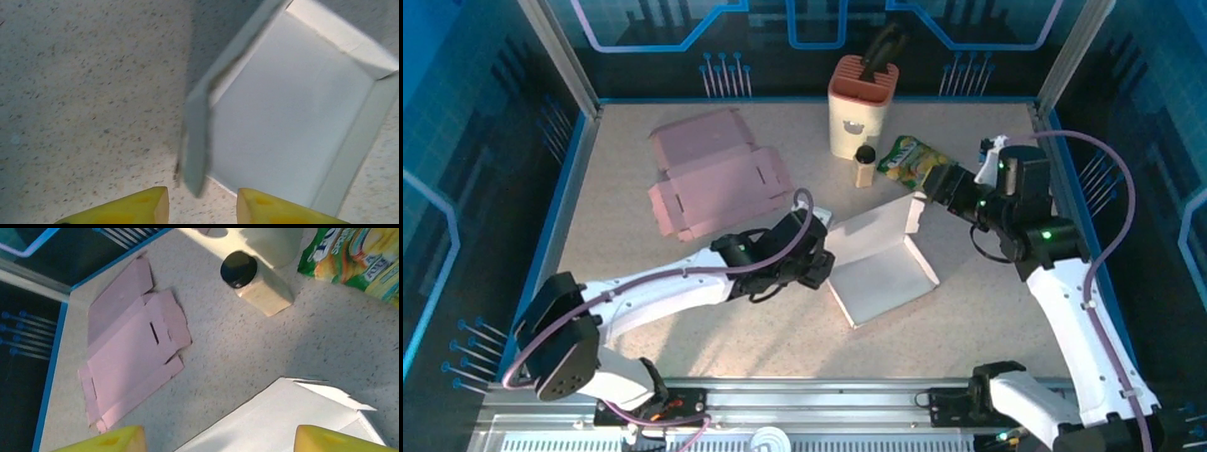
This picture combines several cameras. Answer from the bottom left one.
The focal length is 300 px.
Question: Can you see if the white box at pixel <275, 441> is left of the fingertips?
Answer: no

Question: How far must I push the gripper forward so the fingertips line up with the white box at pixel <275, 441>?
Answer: 0.137 m

